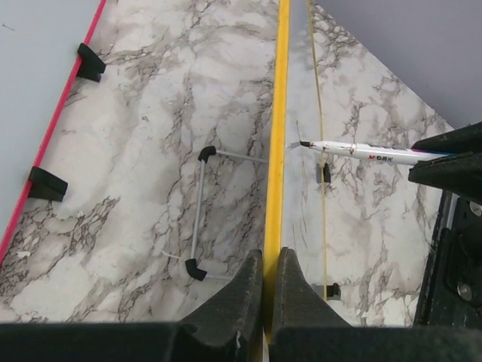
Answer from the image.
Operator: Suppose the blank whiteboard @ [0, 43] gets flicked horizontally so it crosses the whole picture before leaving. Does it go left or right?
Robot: right
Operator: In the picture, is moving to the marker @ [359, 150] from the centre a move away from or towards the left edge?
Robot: away from
